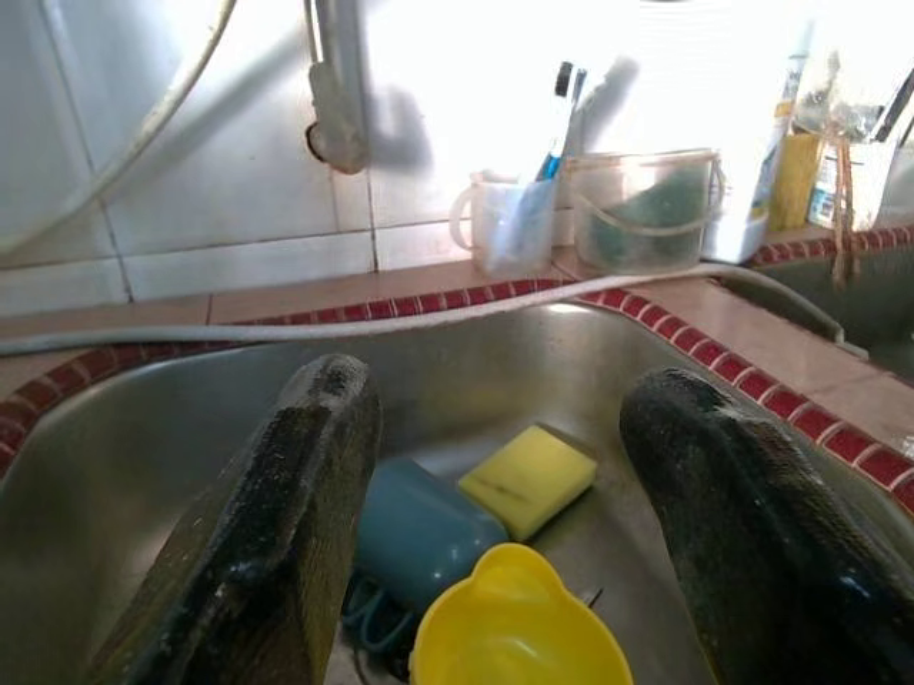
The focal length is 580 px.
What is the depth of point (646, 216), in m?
0.421
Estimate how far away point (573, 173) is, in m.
0.437
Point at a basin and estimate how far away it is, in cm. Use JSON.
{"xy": [100, 484], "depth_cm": 34.6}
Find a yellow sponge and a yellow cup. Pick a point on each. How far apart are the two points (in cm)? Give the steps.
Yellow sponge: pixel (531, 478), depth ≈ 44.8 cm
Yellow cup: pixel (509, 627), depth ≈ 30.8 cm
Offset in the image plane ≈ 5.5 cm
Depth offset = 44.8 - 30.8 = 14.0 cm
Total distance = sqrt(offset in the image plane^2 + depth offset^2) = sqrt(5.5^2 + 14.0^2) = 15.0 cm
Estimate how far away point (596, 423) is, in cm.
46.9
